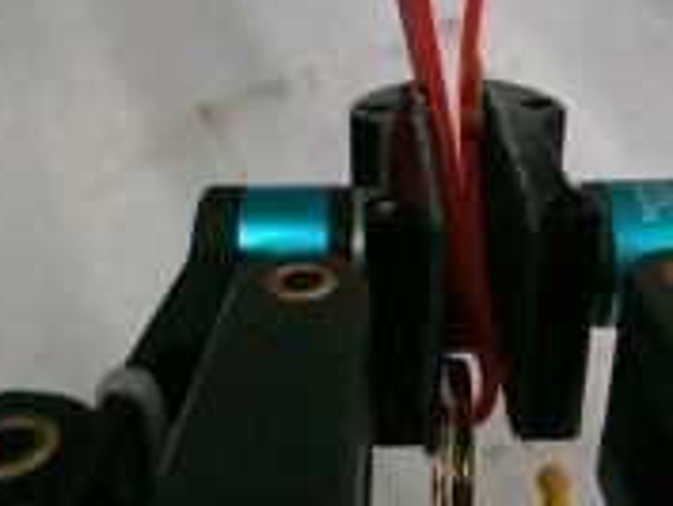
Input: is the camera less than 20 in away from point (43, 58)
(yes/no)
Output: Yes
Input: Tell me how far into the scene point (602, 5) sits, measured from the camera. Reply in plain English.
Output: Looking through the camera, point (602, 5) is about 8.7 in away.
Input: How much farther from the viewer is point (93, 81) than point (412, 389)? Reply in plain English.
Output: Point (93, 81) is more remote from the camera than point (412, 389) by 4.1 in.
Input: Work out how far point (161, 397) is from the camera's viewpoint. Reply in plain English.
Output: The distance between the lens and point (161, 397) is 2.9 in.
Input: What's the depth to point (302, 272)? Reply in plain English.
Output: In camera coordinates, point (302, 272) has a depth of 3.0 in.
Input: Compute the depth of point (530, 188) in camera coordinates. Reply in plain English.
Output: Point (530, 188) is at a depth of 3.4 in.
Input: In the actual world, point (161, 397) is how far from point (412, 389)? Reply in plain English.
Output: Between point (161, 397) and point (412, 389), the distance is 1.1 in.
